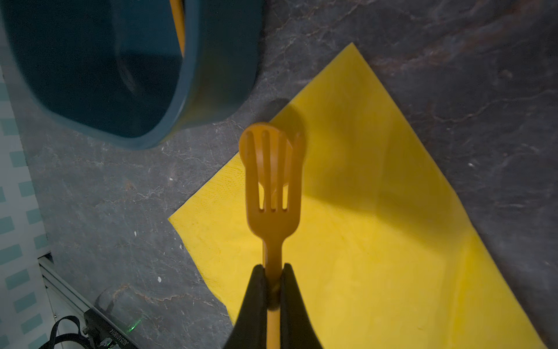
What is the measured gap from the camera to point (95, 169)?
9.72 inches

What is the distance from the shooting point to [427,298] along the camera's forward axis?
0.359ft

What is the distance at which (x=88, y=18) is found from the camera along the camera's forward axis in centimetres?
15.0

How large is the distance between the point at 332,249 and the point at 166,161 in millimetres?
162

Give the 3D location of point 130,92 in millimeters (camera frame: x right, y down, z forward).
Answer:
(-124, -60, 169)

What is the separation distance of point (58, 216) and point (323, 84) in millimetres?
475

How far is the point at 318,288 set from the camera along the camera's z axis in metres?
0.14

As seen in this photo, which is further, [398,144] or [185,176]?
[185,176]

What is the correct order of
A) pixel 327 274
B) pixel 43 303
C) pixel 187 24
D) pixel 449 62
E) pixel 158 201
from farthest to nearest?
pixel 43 303
pixel 158 201
pixel 327 274
pixel 449 62
pixel 187 24

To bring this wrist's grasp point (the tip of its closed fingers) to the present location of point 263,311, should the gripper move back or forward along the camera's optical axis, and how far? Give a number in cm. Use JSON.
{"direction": "back", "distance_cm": 2.5}

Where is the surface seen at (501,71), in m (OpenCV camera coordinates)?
(0.097, -0.038, 0.083)

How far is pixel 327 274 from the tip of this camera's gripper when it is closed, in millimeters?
59

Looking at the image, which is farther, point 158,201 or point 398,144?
point 158,201

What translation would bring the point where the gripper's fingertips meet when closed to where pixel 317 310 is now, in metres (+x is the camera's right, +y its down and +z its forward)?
(0.033, 0.050, 0.051)

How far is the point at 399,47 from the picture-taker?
0.10 metres

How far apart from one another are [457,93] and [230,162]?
13.7 cm

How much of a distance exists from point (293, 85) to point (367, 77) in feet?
0.14

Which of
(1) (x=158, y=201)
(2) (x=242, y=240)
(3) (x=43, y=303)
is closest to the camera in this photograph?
(2) (x=242, y=240)

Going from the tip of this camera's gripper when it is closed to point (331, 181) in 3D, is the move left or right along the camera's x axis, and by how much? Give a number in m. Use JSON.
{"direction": "right", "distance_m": 0.037}

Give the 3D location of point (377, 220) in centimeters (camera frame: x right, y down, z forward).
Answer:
(6.0, 2.9, 11.4)

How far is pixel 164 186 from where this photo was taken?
0.20 meters

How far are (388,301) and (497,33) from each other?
0.14 m

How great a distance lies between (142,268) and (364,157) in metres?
0.29

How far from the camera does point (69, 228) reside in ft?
1.07

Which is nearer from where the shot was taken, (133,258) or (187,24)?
(187,24)

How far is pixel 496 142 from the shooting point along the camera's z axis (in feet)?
0.29

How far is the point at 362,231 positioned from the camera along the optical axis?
11.9cm
